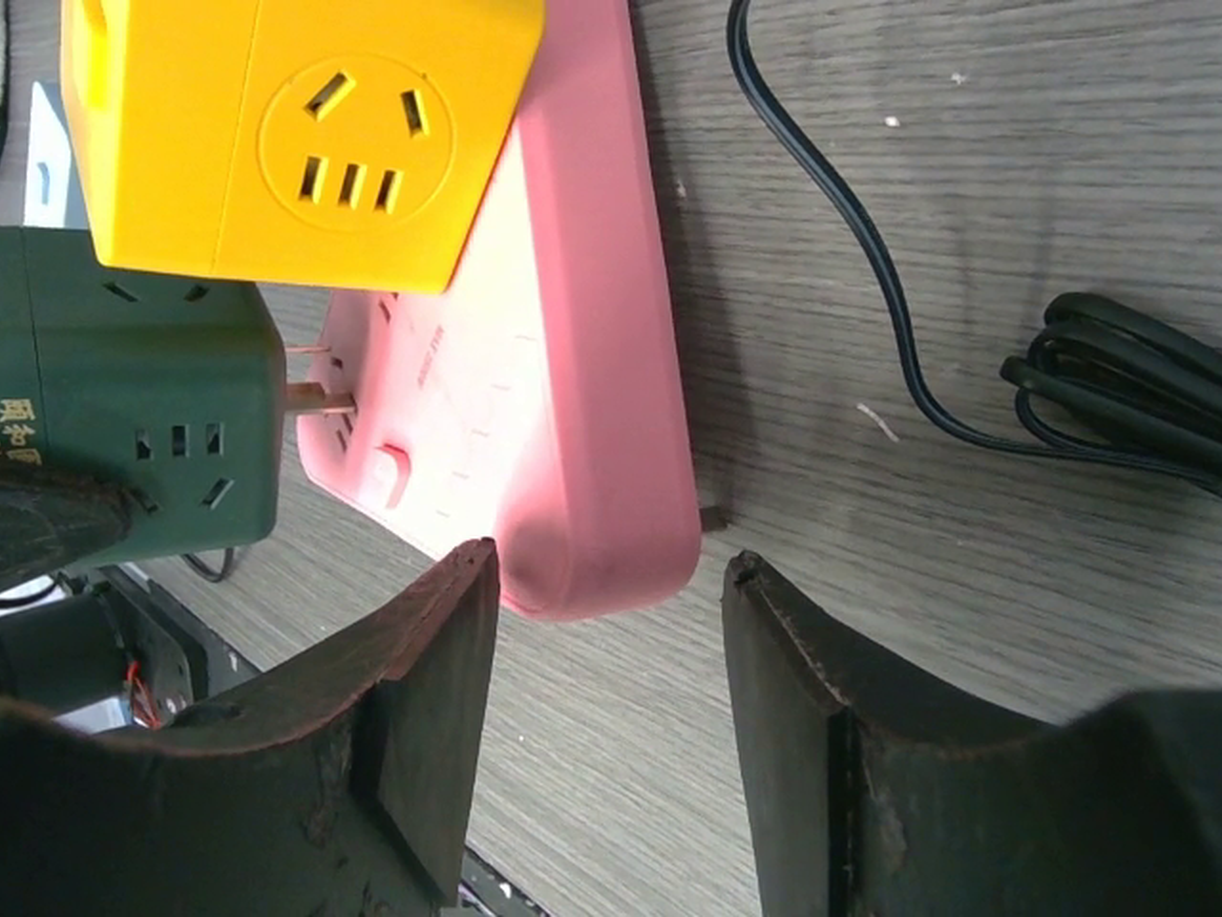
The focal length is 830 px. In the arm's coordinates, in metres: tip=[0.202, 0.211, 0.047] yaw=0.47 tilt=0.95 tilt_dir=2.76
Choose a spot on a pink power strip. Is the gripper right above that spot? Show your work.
Pink power strip: at (512, 438)
Where the gripper would land: (607, 568)
Gap right in the image ≈ -0.015 m
Gap up in the image ≈ 0.023 m
Image right, in the arm's axes = (cos(yaw), sin(yaw)) = (cos(0.47), sin(0.47)) = (0.892, 0.453)
Image up, in the arm's axes = (-sin(yaw), cos(yaw)) = (-0.453, 0.892)
Move = gap right · image right + gap up · image up = -0.015 · (0.892, 0.453) + 0.023 · (-0.453, 0.892) = (-0.024, 0.014) m
Goal = tip + move = (0.202, 0.211) + (-0.024, 0.014) = (0.178, 0.225) m
Length of the move = √((-0.024)² + 0.014²) = 0.028 m
Lined up (within 0.02 m)? 0.028 ≥ 0.02, so no
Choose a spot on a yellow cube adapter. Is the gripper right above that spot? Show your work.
Yellow cube adapter: at (293, 123)
Where the gripper would land: (607, 568)
Gap right in the image ≈ -0.025 m
Gap up in the image ≈ 0.074 m
Image right, in the arm's axes = (cos(yaw), sin(yaw)) = (cos(0.47), sin(0.47)) = (0.892, 0.453)
Image up, in the arm's axes = (-sin(yaw), cos(yaw)) = (-0.453, 0.892)
Move = gap right · image right + gap up · image up = -0.025 · (0.892, 0.453) + 0.074 · (-0.453, 0.892) = (-0.056, 0.055) m
Goal = tip + move = (0.202, 0.211) + (-0.056, 0.055) = (0.146, 0.266) m
Length of the move = √((-0.056)² + 0.055²) = 0.078 m
Lined up (within 0.02 m)? 0.078 ≥ 0.02, so no
